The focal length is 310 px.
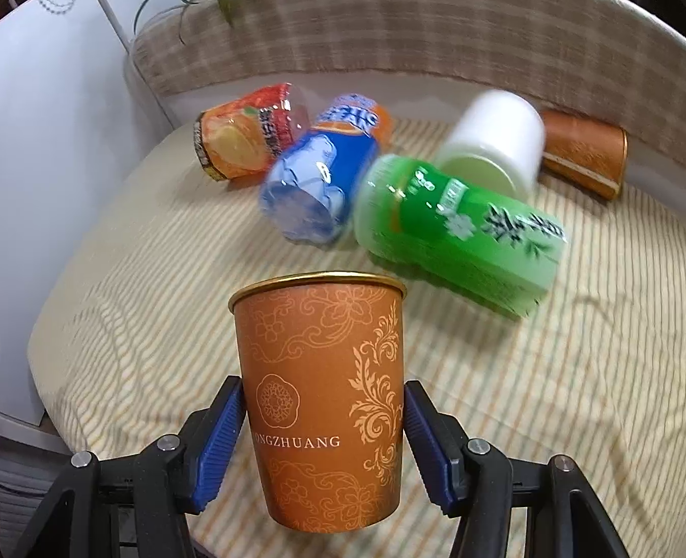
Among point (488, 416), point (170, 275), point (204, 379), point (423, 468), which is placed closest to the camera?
point (423, 468)

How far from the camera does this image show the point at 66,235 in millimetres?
346

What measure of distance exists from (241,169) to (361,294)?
0.728 feet

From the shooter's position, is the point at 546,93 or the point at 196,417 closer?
the point at 196,417

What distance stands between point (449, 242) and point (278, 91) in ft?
0.62

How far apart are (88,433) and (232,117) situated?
295mm

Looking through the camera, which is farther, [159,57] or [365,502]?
[159,57]

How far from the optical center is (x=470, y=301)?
183 millimetres

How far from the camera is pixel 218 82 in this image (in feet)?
1.14

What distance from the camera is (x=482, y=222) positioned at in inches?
5.76

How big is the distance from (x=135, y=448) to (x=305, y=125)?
0.30 meters

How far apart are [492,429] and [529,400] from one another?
0.092 feet

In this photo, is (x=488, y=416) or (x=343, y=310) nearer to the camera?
(x=343, y=310)

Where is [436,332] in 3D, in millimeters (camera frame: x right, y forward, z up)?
(55, 177, -31)

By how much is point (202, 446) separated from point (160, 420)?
0.14 metres

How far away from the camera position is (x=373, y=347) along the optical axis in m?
0.09

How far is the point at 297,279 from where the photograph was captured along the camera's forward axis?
90mm

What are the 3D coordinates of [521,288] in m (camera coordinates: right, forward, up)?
(0.091, 0.140, -0.003)

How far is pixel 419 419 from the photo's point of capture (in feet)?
0.29

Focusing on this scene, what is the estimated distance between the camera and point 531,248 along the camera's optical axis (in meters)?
0.13

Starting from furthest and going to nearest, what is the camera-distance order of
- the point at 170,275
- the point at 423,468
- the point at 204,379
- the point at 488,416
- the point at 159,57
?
the point at 159,57, the point at 170,275, the point at 204,379, the point at 488,416, the point at 423,468

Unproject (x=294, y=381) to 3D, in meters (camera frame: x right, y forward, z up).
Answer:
(-0.014, 0.087, -0.030)

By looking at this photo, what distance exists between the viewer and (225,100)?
0.38 metres
